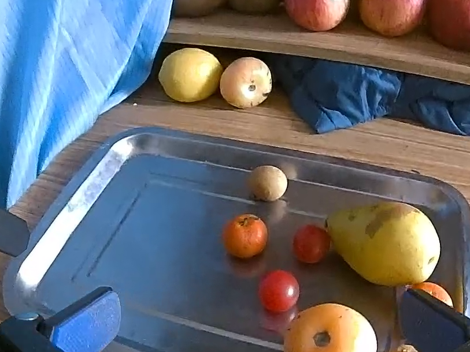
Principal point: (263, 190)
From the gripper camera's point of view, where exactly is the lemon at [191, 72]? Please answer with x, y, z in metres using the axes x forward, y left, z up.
(0.397, 0.065, 0.112)
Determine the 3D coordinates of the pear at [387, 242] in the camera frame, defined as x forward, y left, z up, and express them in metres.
(0.236, -0.072, -0.029)
